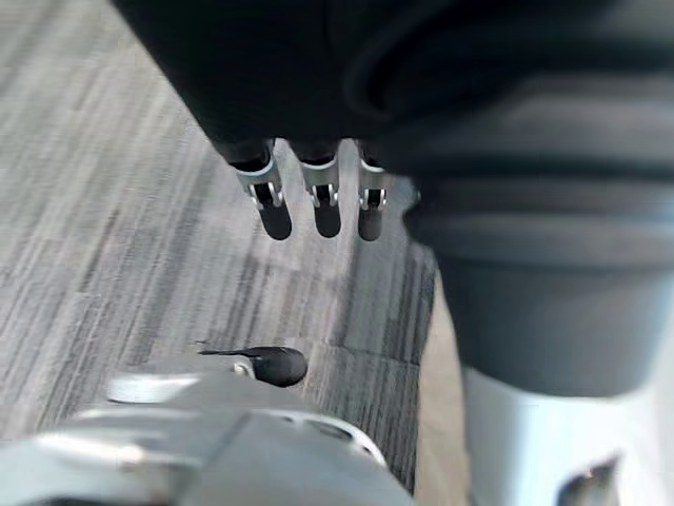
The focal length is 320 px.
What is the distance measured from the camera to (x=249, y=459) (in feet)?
0.435

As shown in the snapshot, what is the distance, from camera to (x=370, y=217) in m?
0.170

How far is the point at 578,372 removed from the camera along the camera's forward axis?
0.220 ft

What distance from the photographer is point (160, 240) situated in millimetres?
533

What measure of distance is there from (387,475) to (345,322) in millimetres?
408

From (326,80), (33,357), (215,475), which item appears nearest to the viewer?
(326,80)

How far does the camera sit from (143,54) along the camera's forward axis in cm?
61.3

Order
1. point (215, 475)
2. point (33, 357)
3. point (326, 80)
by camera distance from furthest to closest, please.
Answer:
point (33, 357), point (215, 475), point (326, 80)

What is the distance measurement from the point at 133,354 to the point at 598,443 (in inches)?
22.52

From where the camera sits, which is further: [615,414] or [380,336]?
[380,336]

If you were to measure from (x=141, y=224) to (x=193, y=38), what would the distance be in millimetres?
573

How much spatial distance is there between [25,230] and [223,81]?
25.55 inches

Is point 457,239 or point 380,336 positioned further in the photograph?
point 380,336

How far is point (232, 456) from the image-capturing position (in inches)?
5.22

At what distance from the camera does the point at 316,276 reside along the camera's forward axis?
0.572 metres

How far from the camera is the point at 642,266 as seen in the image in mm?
56

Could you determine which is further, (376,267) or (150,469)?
(376,267)

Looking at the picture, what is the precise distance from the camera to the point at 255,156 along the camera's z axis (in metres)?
0.117

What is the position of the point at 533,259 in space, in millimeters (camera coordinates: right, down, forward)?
(35, -1, 60)

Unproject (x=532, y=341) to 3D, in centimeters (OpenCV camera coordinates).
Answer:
(3.9, 1.6, 6.7)

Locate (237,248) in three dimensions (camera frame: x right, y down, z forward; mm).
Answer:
(-188, -26, 553)

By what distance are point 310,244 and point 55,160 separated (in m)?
0.448

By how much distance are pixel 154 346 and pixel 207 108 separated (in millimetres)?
525
